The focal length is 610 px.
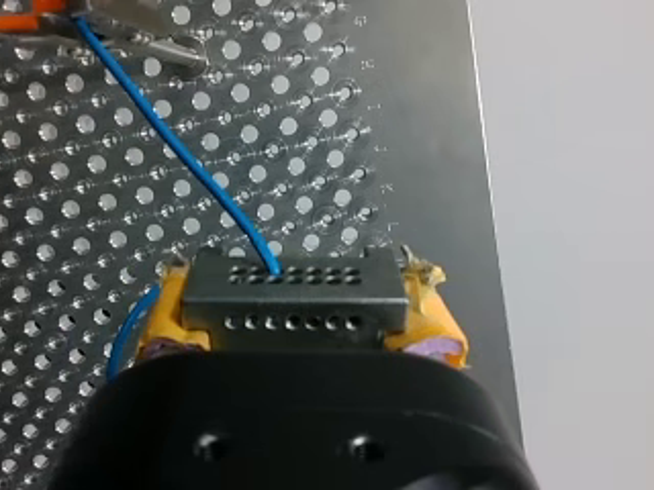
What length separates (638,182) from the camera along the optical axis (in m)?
0.321

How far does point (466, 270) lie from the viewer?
32.2 centimetres

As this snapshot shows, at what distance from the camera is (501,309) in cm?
32.7

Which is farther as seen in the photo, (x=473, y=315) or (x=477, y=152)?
(x=473, y=315)

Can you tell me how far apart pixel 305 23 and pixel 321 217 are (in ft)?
0.310

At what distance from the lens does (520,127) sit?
315 mm

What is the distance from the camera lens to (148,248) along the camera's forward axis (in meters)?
0.321

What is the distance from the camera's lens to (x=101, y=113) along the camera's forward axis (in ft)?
0.999

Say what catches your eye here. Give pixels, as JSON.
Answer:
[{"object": "dark connector", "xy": [291, 278]}, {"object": "orange-tipped clip", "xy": [15, 17]}, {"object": "blue cable", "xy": [168, 131]}]

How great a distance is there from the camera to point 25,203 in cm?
31.5

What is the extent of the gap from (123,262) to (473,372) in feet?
0.647

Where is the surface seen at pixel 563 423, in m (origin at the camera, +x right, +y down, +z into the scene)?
(0.132, 0.101, 0.352)

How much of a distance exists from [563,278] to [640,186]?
0.195 feet

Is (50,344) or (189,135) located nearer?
(189,135)

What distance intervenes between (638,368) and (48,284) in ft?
1.068

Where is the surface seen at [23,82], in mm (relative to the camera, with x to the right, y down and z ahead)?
(-152, -82, 301)

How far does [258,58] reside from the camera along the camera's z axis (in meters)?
0.298
